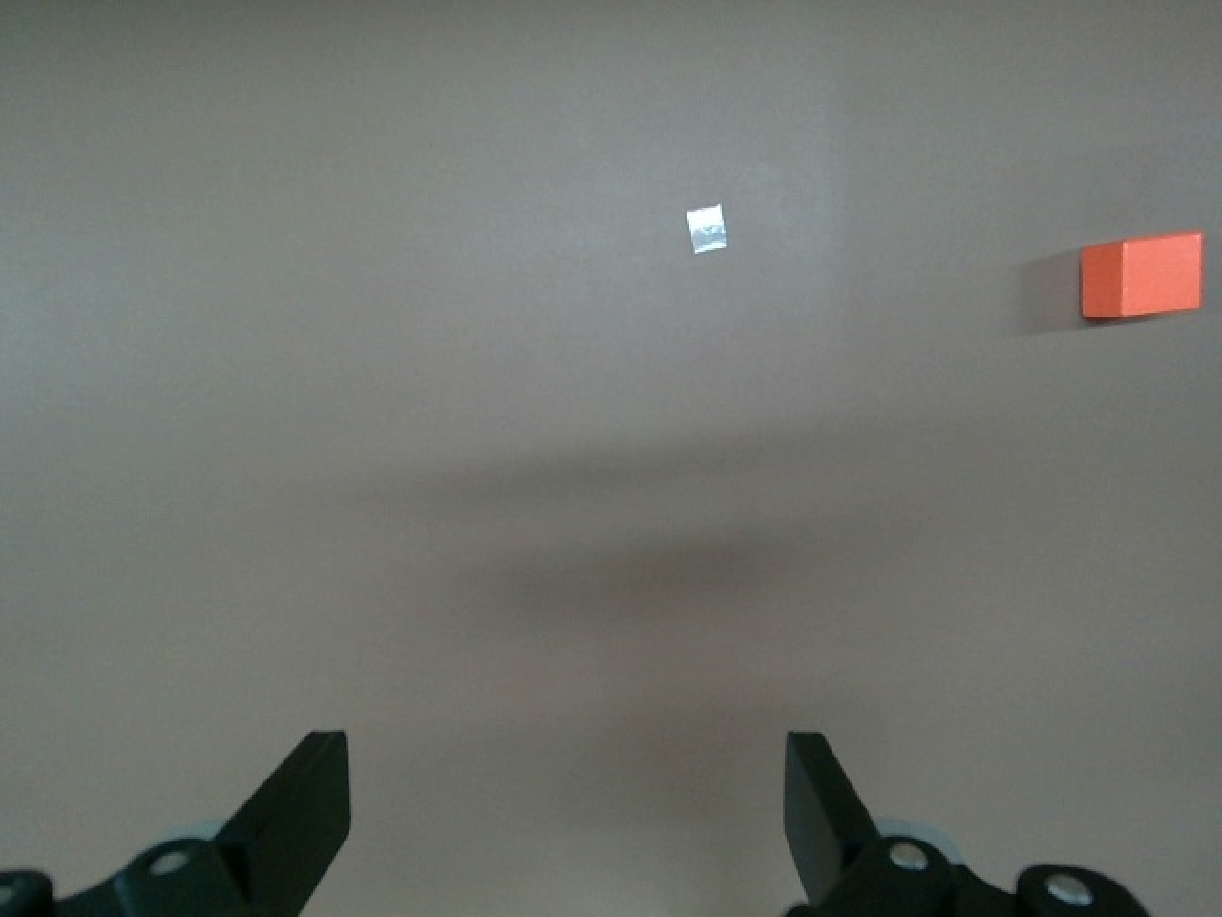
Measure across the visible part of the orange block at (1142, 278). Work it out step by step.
Real span ≈ 4.8 cm
Edge pixels: (1138, 239), (1146, 313)
Apparent span = √((1146 - 1138)² + (313 - 239)²) = 74 px
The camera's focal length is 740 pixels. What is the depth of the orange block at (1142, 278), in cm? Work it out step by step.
Distance from the camera = focal length × real span / apparent span = 740 × 4.8 / 74 = 48.0 cm
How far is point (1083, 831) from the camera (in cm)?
59.9
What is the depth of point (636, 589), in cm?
57.4
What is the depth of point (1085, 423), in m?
0.536
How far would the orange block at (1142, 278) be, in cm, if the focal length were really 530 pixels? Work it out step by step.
Distance from the camera = focal length × real span / apparent span = 530 × 4.8 / 74 = 34.4 cm
